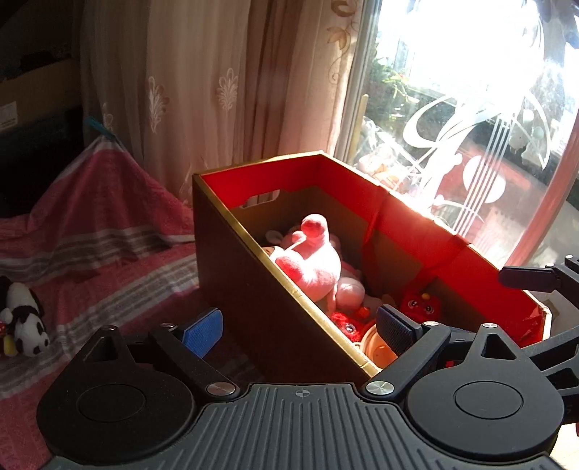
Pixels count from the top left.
(1) Between the spot at pixel <334, 256> and the spot at pixel <263, 197>, which is further from where the shot was taken?
Solution: The spot at pixel <263, 197> lies farther out.
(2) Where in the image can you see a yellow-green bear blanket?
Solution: This photo doesn't show any yellow-green bear blanket.
(3) Point to a pink plush, then give the depth in inches.
Solution: <315, 263>, 13.3 in
(4) Depth check: is the red-lined cardboard box at <409, 216> in front of the spot at pixel <462, 147> from the camera's point of view?
Solution: Yes
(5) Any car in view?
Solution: No
(6) Check whether the camera can see a red striped blanket.
Solution: Yes
